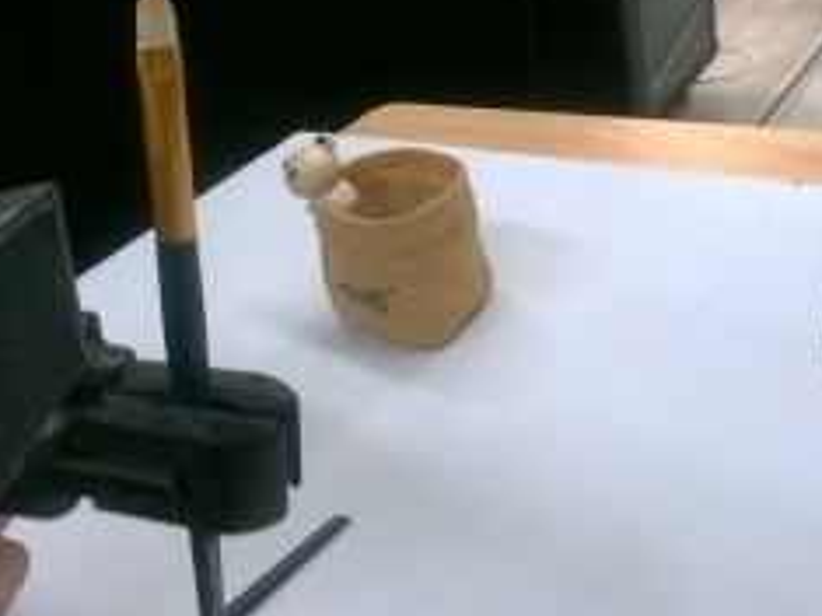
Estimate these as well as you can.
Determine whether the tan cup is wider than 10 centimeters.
no

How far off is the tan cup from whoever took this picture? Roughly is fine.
34 centimeters

